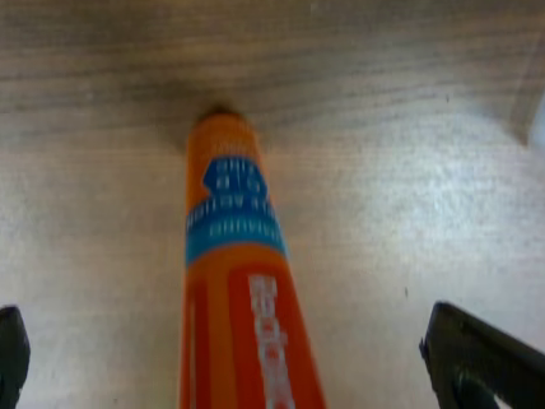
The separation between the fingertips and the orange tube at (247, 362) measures 1 inch.
